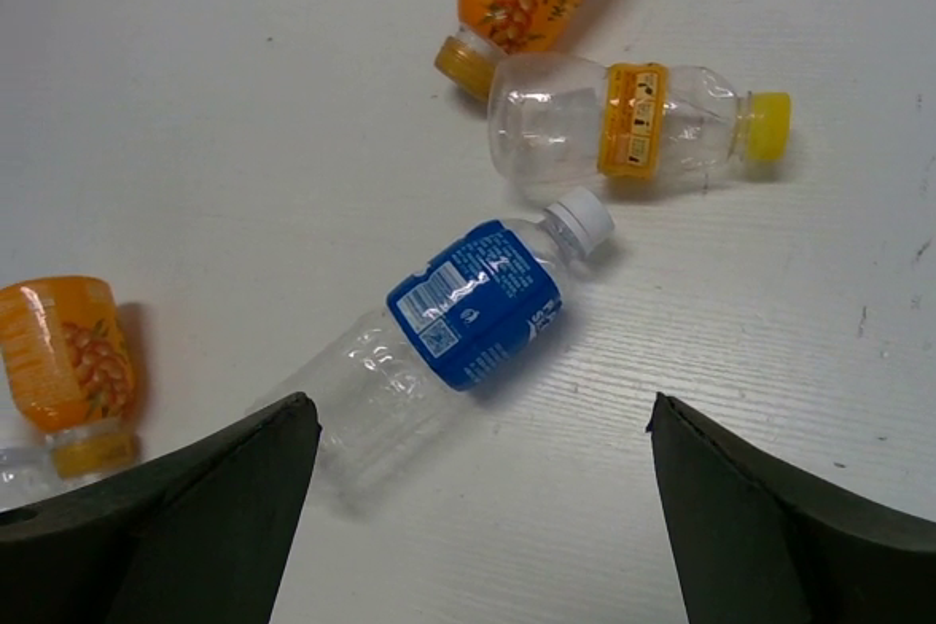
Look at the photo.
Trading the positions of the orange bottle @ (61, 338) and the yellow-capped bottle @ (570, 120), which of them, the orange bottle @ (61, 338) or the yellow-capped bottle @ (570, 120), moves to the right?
The orange bottle
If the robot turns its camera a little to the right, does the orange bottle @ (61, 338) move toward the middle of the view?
No
